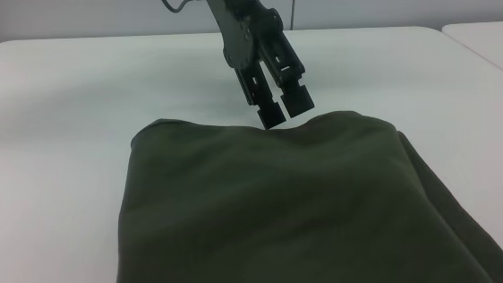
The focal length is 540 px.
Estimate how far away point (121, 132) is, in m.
0.497
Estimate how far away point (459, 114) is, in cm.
53.8
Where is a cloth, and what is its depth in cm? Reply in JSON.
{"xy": [325, 210], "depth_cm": 36.8}
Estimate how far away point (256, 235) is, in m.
0.349
